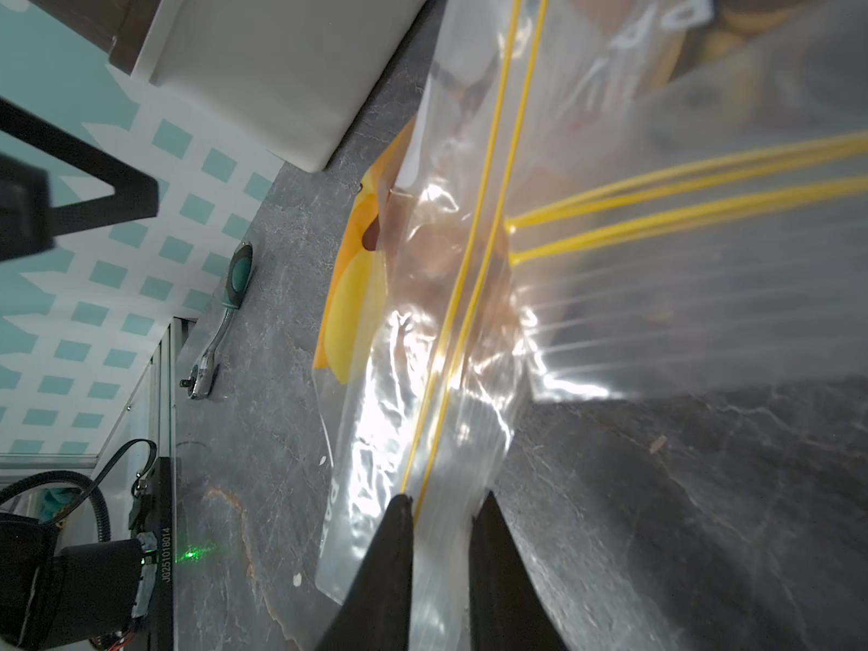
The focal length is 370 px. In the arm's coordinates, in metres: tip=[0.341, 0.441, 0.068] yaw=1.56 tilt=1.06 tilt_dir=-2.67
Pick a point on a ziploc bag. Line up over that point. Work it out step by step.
Ziploc bag: pixel (811, 245)
Spot straight below the gripper: (530, 515)
Offset right in the image ≈ 0.094 m
Offset up in the image ≈ 0.067 m
Image right, in the arm's axes = (cos(yaw), sin(yaw)) = (cos(1.56), sin(1.56)) = (0.011, 1.000)
Image up, in the arm's axes = (-sin(yaw), cos(yaw)) = (-1.000, 0.011)
Move = offset right × image right + offset up × image up = 0.094 × (0.011, 1.000) + 0.067 × (-1.000, 0.011) = (-0.066, 0.095) m
New position = tip + move = (0.341, 0.441) + (-0.066, 0.095) = (0.275, 0.536) m
Distance to move = √((-0.066)² + 0.095²) = 0.116 m
Lined up to begin with (within 0.02 m)? 0.116 ≥ 0.02, so no
